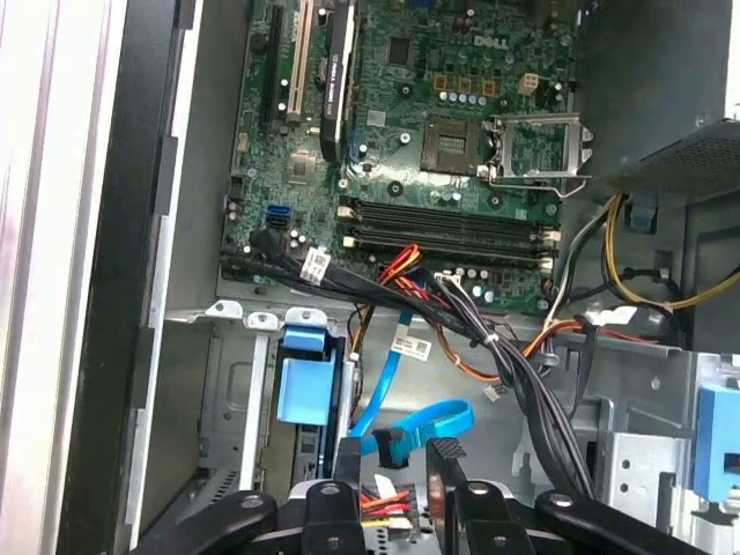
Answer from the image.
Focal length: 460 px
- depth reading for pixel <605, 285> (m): 0.35
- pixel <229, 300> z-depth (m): 0.34
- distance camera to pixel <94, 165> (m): 0.35
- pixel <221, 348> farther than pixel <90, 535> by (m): 0.17
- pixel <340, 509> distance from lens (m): 0.10
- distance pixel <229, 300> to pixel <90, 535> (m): 0.19
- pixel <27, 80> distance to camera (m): 0.35
